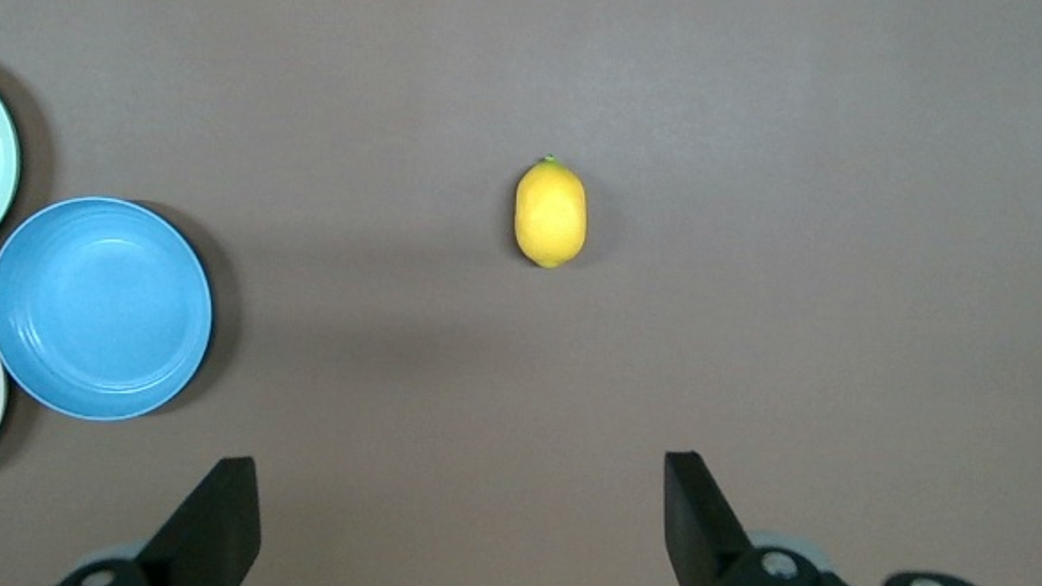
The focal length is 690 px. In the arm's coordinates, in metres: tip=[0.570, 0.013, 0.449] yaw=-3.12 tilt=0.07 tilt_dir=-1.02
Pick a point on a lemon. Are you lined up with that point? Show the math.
Lemon: at (549, 192)
Where the gripper would land: (509, 250)
Gap right in the image ≈ 0.034 m
Gap up in the image ≈ 0.053 m
Image right, in the arm's axes = (cos(yaw), sin(yaw)) = (cos(-3.12), sin(-3.12)) = (-1.000, -0.022)
Image up, in the arm's axes = (-sin(yaw), cos(yaw)) = (0.022, -1.000)
Move = gap right × image right + gap up × image up = 0.034 × (-1.000, -0.022) + 0.053 × (0.022, -1.000) = (-0.033, -0.054) m
Target = tip + move = (0.570, 0.013) + (-0.033, -0.054) = (0.537, -0.041) m
Length of the move = √((-0.033)² + (-0.054)²) = 0.063 m
Lined up (within 0.02 m)? 0.063 ≥ 0.02, so no
